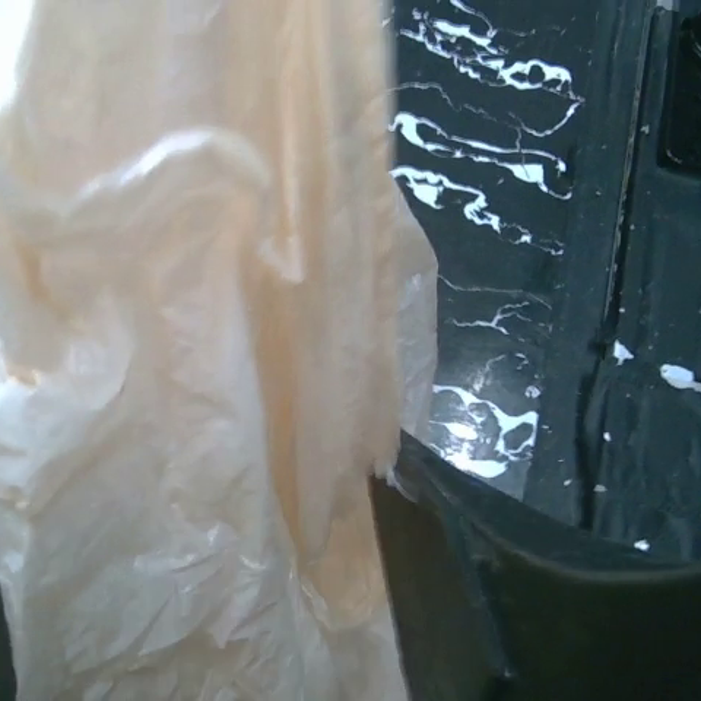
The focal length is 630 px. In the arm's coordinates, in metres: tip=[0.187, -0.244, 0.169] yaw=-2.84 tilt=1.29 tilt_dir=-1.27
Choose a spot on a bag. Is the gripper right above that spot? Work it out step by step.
Bag: pixel (170, 292)
Where the gripper would land: (250, 431)
Error right in the image ≈ -0.012 m
Error up in the image ≈ 0.006 m
Image right, in the arm's axes = (cos(yaw), sin(yaw)) = (cos(-2.84), sin(-2.84)) = (-0.955, -0.297)
Image up, in the arm's axes = (-sin(yaw), cos(yaw)) = (0.297, -0.955)
Move = error right × image right + error up × image up = -0.012 × (-0.955, -0.297) + 0.006 × (0.297, -0.955) = (0.013, -0.002) m
Target = tip + move = (0.187, -0.244) + (0.013, -0.002) = (0.200, -0.246) m
Distance to move = √(0.013² + (-0.002)²) = 0.013 m
Lined up (within 0.02 m)? 0.013 < 0.02, so yes
